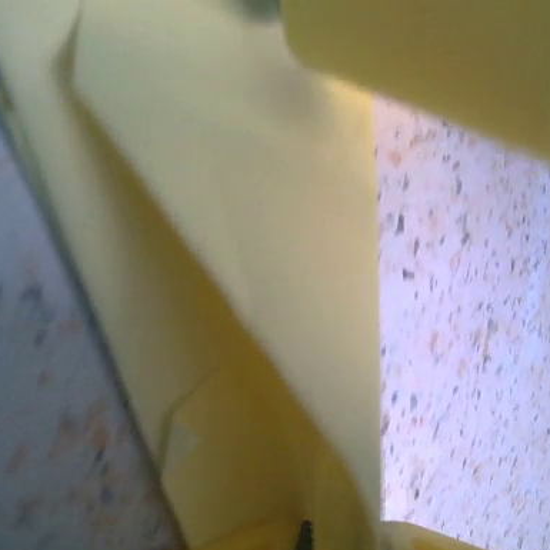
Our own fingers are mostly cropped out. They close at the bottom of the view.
(1) Which one, up or down in the camera frame, makes the tool point straight at the blurred yellow block at (477, 72)?
Solution: up
(2) what in-plane offset gets the end effector aligned with the paper at (235, 215) in the wrist cam view
In centimeters, please.
Solution: left by 1.4 centimeters and up by 5.6 centimeters
(3) Camera view: the blurred yellow block at (477, 72) left or right of the gripper?
Solution: right
(4) Where along the depth axis is the blurred yellow block at (477, 72), counting from the camera, in centimeters?
Solution: 4.5 centimeters
